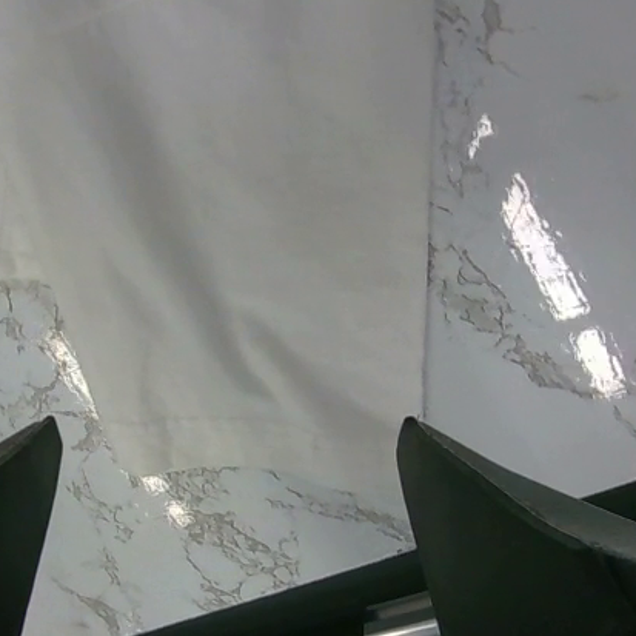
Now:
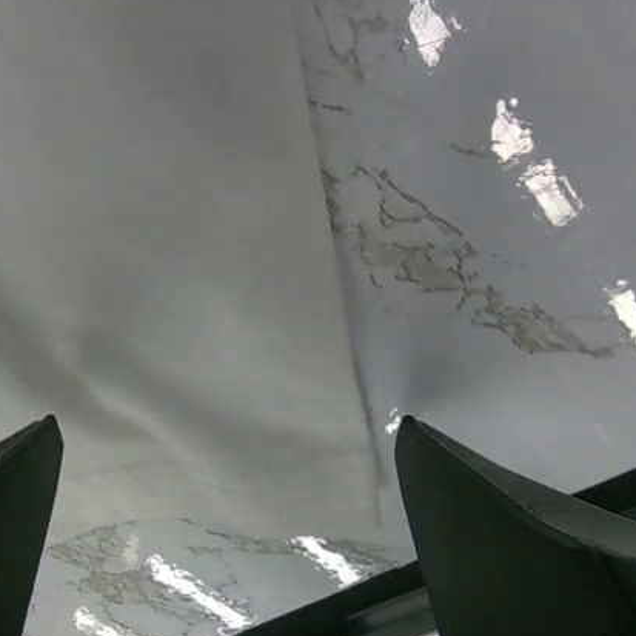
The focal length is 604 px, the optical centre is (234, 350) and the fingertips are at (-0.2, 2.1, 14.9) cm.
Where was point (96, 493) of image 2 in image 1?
[221, 436]
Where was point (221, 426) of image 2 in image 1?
[323, 399]
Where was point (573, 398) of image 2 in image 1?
[564, 425]
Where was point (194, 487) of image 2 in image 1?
[292, 444]
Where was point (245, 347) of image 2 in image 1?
[353, 343]
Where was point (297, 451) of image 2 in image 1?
[370, 430]
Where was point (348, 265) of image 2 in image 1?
[432, 304]
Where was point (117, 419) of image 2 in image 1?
[253, 377]
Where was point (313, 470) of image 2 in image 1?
[379, 446]
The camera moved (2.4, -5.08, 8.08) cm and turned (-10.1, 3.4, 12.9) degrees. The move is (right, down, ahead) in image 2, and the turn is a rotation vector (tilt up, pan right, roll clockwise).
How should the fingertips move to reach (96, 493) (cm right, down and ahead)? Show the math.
Same point in image 1: (221, 436)
Lens distortion: small
Without the rotation = (221, 436) rotated by (10.1, -3.4, -12.9) degrees = (193, 335)
Parallax in y = 335 − 493 = -158 px
Pixels from centre = 335 − 350 = -15 px
Depth = (focal length × move down − pixels from centre × move ahead) ÷ parallax = (604 × (-5.08) − (-15) × 8.08) ÷ (-158) = (-3068.32 − (-121.2)) ÷ (-158) = -2947.12 ÷ (-158) = 18.7 cm
Right of the camera = (x − centre x) × depth ÷ focal length = (96 − 234) × 18.7 ÷ 604 = -4.3 cm
Down from the camera = (y − centre y) × depth ÷ focal length = (493 − 350) × 18.7 ÷ 604 = 4.4 cm
From the fingertips = (right, down, depth) − fingertips = (-4.3, 4.4, 18.7) − (-0.2, 2.1, 14.9) = (-4.1, 2.3, 3.8) cm
Between the fingers? no
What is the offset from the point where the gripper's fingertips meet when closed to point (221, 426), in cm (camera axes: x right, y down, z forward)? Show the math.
Same point in image 1: (323, 399)
Lens distortion: small
Without the rotation = (323, 399) rotated by (10.1, -3.4, -12.9) degrees = (284, 276)
Parallax in y = 276 − 426 = -150 px
Pixels from centre = 276 − 350 = -74 px
Depth = (focal length × move down − pixels from centre × move ahead) ÷ parallax = (604 × (-5.08) − (-74) × 8.08) ÷ (-150) = (-3068.32 − (-597.92)) ÷ (-150) = -2470.4 ÷ (-150) = 16.5 cm
Right of the camera = (x − centre x) × depth ÷ focal length = (221 − 234) × 16.5 ÷ 604 = -0.4 cm
Down from the camera = (y − centre y) × depth ÷ focal length = (426 − 350) × 16.5 ÷ 604 = 2.1 cm
From the fingertips = (right, down, depth) − fingertips = (-0.4, 2.1, 16.5) − (-0.2, 2.1, 14.9) = (-0.2, 0.0, 1.6) cm
Between the fingers? maybe
